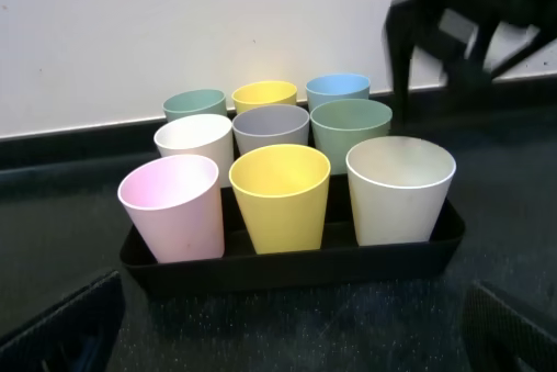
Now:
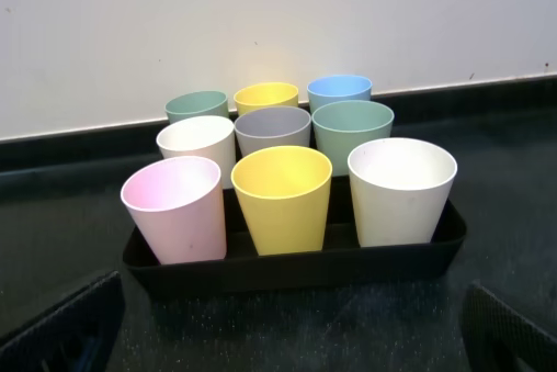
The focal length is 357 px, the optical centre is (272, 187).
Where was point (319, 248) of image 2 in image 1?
[317, 247]
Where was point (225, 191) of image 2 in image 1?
[223, 190]
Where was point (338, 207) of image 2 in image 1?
[336, 206]
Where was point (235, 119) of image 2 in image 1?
[233, 117]
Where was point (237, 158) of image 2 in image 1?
[235, 156]
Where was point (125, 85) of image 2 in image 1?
[123, 83]
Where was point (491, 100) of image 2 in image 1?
[490, 99]
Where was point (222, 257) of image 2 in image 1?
[219, 256]
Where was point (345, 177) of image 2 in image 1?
[344, 175]
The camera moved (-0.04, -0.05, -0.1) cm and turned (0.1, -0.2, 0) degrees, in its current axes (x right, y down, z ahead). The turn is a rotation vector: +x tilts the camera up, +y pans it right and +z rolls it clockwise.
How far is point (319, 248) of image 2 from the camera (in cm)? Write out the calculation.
Match in image 1: (317, 247)
Lens distortion: small
Corrected for the turn = (317, 247) rotated by (-0.1, 0.2, 0) degrees = (318, 248)
Shift in x = 318 - 319 = -1 px, too small to triangulate
Estimated depth ≈ 28.9 cm
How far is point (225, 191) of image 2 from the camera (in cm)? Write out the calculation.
Match in image 1: (223, 190)
Lens distortion: small
Corrected for the turn = (223, 190) rotated by (-0.1, 0.2, 0) degrees = (224, 191)
Shift in x = 224 - 225 = -1 px, too small to triangulate
Estimated depth ≈ 32.6 cm
